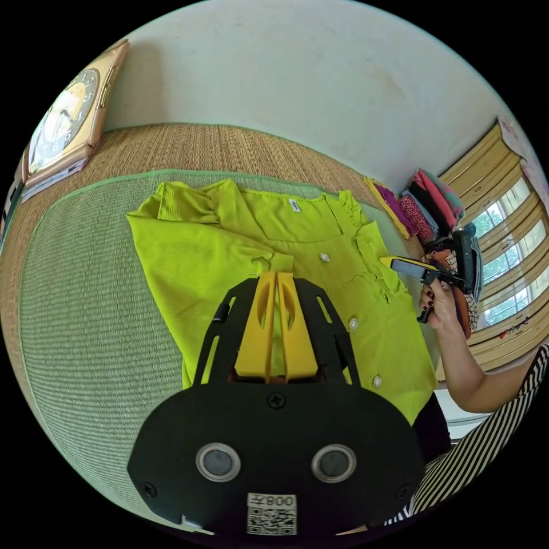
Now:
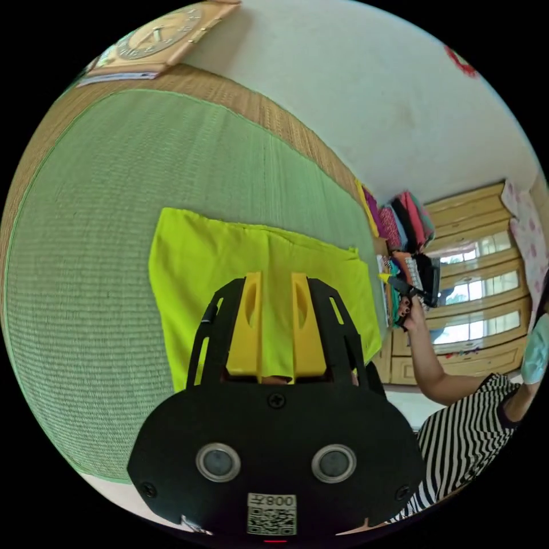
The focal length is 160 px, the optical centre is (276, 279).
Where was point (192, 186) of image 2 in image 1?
[154, 341]
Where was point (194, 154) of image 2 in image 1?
[140, 283]
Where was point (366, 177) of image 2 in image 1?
[373, 170]
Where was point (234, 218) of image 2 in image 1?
hidden
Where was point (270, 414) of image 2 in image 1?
on the gripper
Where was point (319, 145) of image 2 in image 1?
[312, 156]
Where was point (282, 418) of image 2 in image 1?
on the gripper
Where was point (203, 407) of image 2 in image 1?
on the gripper
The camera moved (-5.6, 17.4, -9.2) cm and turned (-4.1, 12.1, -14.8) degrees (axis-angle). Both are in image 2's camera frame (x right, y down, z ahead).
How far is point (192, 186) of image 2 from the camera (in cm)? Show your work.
Same point in image 1: (154, 341)
Lens distortion: too large to triangulate
Depth ≈ 21.5 cm
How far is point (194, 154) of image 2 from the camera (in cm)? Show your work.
Same point in image 1: (140, 283)
Lens distortion: too large to triangulate
Depth ≈ 21.8 cm
